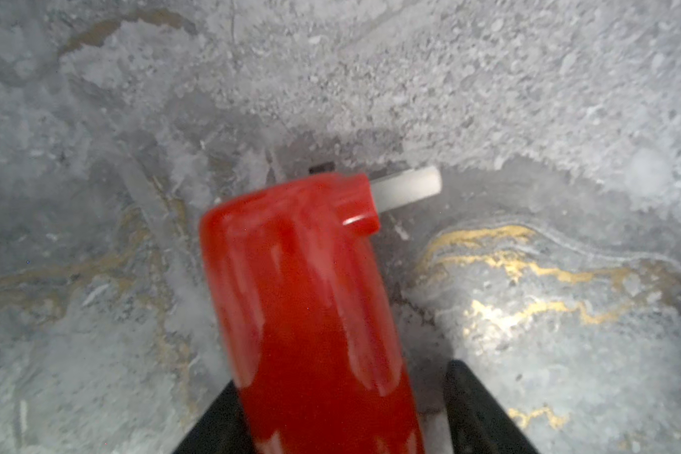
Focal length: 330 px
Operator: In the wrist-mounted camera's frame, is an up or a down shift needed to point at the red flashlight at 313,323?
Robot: up
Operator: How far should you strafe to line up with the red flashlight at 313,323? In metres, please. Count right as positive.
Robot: -0.008
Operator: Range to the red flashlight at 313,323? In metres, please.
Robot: 0.061
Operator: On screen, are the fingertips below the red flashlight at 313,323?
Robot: yes
